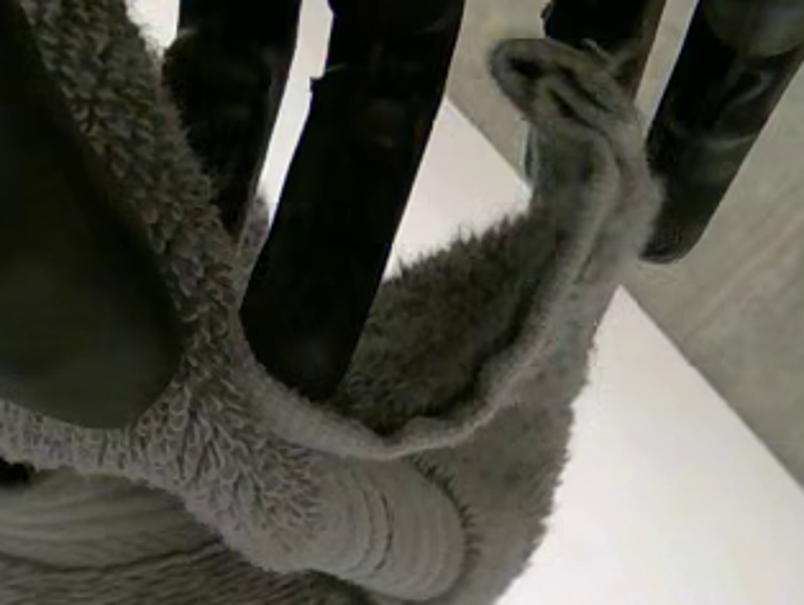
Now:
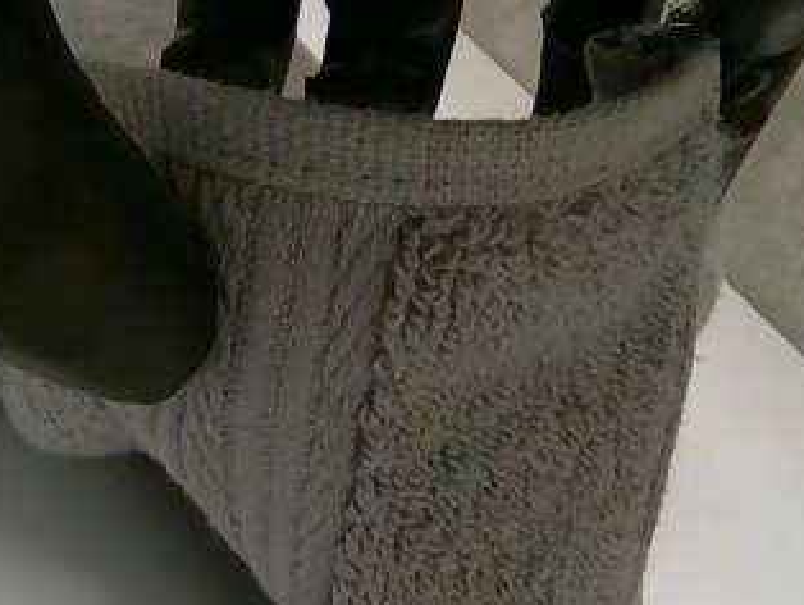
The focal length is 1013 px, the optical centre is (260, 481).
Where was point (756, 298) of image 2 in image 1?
[785, 455]
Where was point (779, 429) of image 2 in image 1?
out of view
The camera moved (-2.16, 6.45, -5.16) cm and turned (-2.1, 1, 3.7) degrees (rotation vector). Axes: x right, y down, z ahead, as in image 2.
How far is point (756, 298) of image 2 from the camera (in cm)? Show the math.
In image 1: (785, 455)
Lens distortion: small
Corrected for the turn = (785, 455) rotated by (2.1, -1, -3.7) degrees = (760, 385)
Disparity in y = 385 - 298 = 87 px
Pixels from centre = 385 - 481 = -96 px
Depth = (focal length * move down - pixels from centre * move ahead) / disparity = (1013 * 6.45 - (-96) * (-5.16)) / 87 = (6533.85 - 495.36) / 87 = 6038.49 / 87 = 69.4 cm
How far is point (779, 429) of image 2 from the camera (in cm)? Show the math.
In image 1: out of view, so can't triangulate
Depth by eye ≈ 54.0 cm
